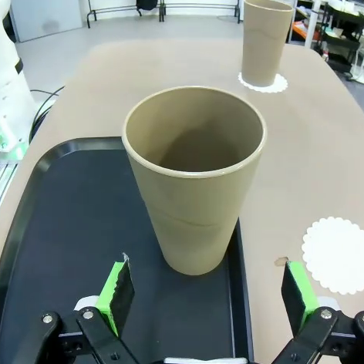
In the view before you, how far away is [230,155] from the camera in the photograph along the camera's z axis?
0.210m

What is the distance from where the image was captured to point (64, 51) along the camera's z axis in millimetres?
2719

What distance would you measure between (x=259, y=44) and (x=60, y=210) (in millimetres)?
399

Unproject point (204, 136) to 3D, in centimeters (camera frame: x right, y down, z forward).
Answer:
(1.7, -3.6, 21.5)

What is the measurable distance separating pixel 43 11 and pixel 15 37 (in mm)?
624

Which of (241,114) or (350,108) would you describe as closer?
(241,114)

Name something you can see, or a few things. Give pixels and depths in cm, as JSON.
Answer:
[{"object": "empty coaster", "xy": [339, 254], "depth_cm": 26.9}]

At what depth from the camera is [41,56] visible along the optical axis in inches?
107.06

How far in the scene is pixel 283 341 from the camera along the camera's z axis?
0.217 meters

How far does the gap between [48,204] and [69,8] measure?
378.0cm

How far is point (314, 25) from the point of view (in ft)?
7.209

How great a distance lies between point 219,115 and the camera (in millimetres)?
195

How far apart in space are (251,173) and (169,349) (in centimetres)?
17.1

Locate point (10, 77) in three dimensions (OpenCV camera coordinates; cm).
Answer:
(-38.1, -22.9, 50.7)

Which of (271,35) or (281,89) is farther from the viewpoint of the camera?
(281,89)

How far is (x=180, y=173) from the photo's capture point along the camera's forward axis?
0.447 feet

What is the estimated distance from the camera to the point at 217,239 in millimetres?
204

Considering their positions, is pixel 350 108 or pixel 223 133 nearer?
pixel 223 133
